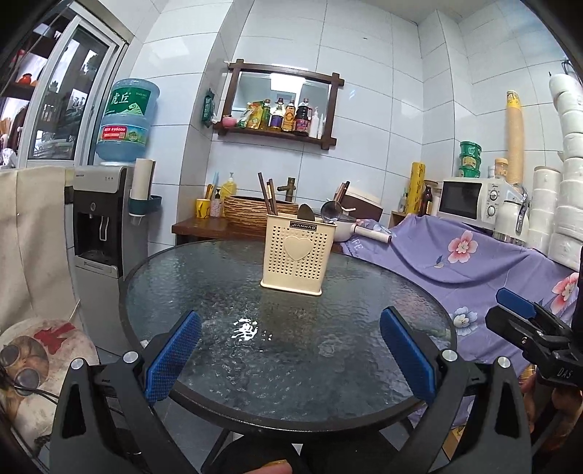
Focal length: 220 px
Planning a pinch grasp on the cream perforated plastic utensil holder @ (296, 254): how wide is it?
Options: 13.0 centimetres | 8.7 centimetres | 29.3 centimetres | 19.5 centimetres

13.0 centimetres

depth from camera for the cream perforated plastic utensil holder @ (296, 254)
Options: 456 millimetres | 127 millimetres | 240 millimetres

456 millimetres

